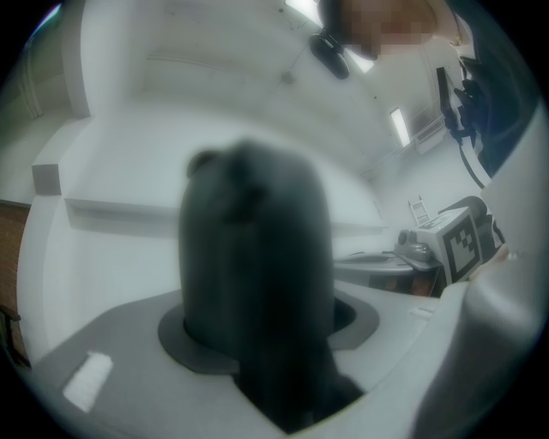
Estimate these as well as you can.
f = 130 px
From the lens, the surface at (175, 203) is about 69.5 centimeters away.
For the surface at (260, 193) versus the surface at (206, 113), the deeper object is the surface at (206, 113).
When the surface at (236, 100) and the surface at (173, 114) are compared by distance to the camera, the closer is the surface at (173, 114).
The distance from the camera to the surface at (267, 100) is 147.4 centimeters.
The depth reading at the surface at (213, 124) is 114.7 centimeters.
